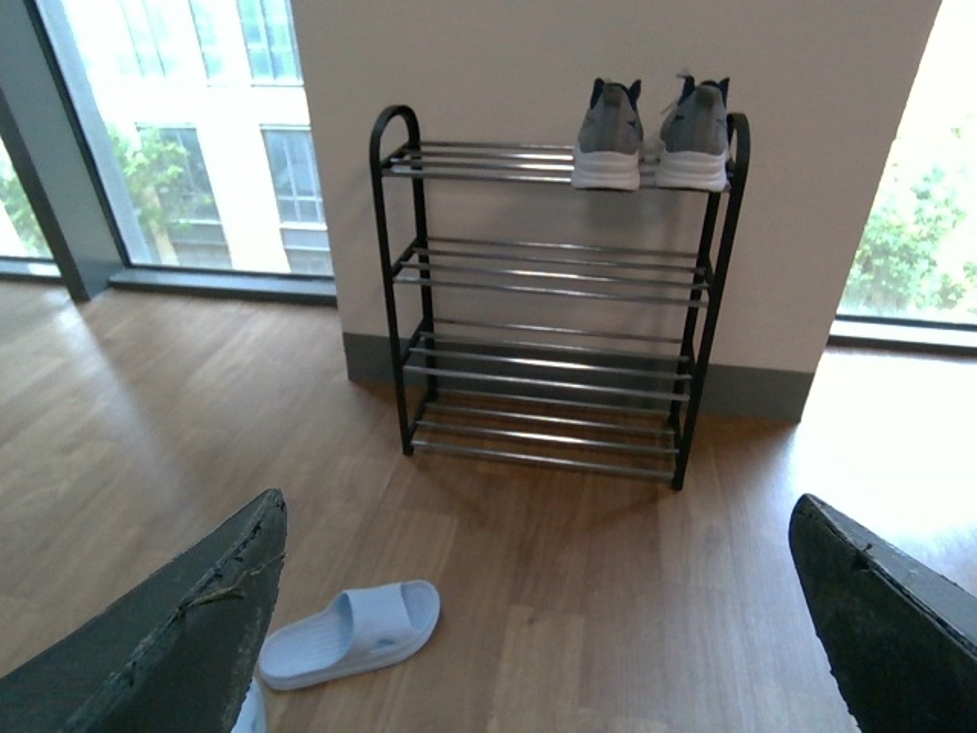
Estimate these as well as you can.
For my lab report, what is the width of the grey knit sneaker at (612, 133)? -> 7.6 cm, roughly.
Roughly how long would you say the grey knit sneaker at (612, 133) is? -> That's around 12.8 cm.
